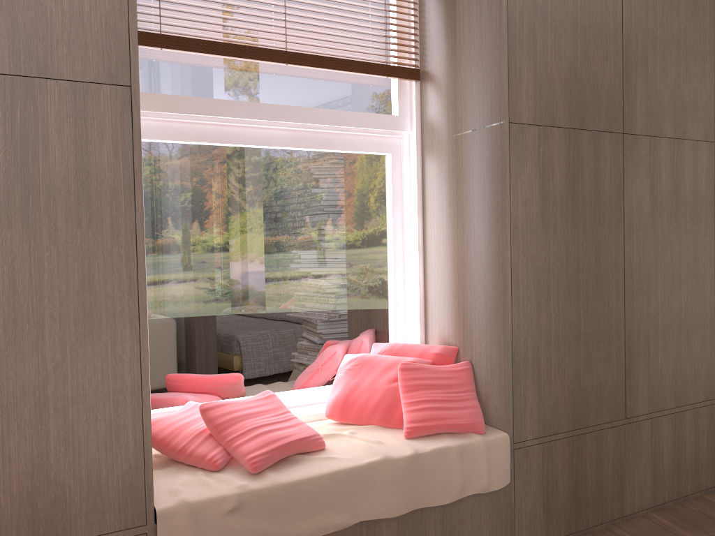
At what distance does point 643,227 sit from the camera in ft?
9.54

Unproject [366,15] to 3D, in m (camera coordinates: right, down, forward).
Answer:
(0.04, -1.20, 2.94)

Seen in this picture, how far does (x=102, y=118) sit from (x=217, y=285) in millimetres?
1040

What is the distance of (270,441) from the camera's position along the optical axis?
7.28 ft

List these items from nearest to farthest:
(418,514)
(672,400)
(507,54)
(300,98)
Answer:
(418,514)
(507,54)
(300,98)
(672,400)

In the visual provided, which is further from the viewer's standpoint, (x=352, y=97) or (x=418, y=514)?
(x=352, y=97)

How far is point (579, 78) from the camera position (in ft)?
8.82

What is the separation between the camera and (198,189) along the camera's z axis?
8.68ft

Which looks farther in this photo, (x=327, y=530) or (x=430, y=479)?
(x=430, y=479)

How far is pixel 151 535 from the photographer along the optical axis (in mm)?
1883

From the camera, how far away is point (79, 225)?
5.81 ft

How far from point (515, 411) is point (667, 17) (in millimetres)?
2009

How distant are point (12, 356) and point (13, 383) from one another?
73 mm

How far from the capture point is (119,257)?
1.82 metres

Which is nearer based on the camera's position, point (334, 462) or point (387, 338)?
point (334, 462)

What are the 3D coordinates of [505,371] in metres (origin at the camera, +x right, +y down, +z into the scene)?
(0.61, 0.43, 2.55)

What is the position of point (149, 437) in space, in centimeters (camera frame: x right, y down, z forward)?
(-63, 51, 187)

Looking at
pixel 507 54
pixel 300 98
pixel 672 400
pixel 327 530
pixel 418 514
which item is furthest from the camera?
pixel 672 400

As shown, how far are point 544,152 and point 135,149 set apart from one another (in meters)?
1.64

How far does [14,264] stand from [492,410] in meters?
1.88

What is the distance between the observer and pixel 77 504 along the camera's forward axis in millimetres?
1784

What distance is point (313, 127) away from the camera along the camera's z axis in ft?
9.26

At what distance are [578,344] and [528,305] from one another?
0.35 m
